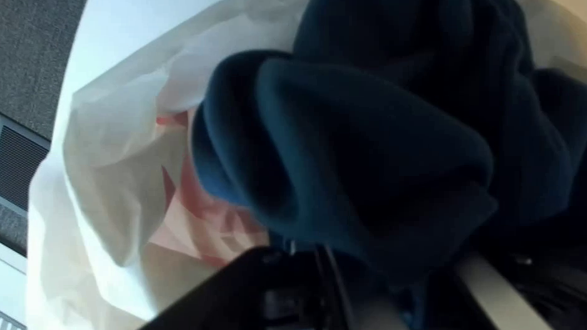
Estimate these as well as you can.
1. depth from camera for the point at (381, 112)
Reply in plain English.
The estimated depth of the point at (381, 112) from the camera is 11.0 cm.
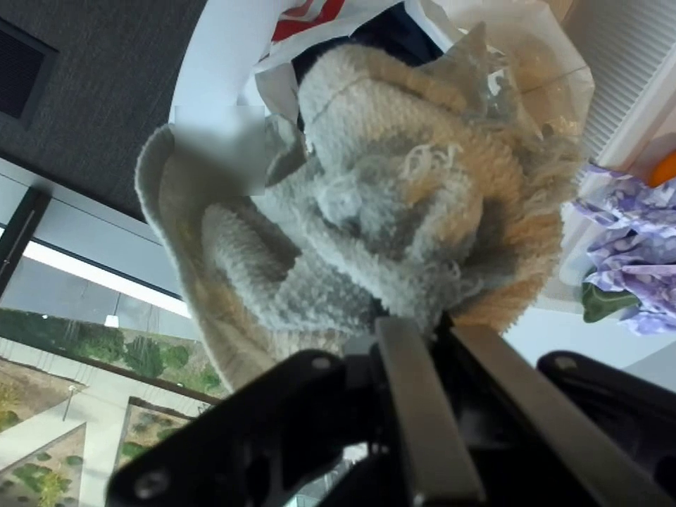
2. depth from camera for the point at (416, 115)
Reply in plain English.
The estimated depth of the point at (416, 115) from the camera is 14.5 cm.
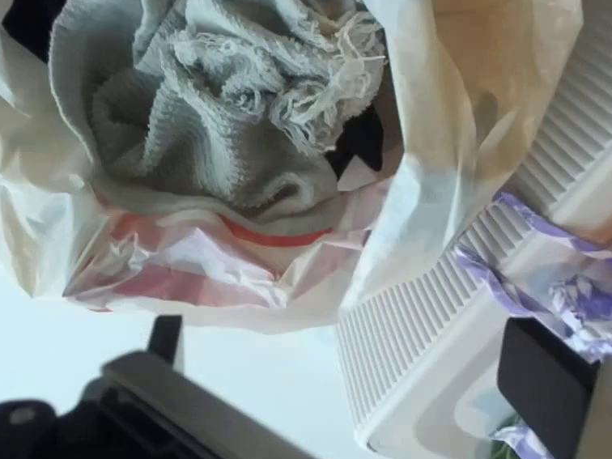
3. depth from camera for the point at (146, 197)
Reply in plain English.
The estimated depth of the point at (146, 197) from the camera is 30.5 cm.
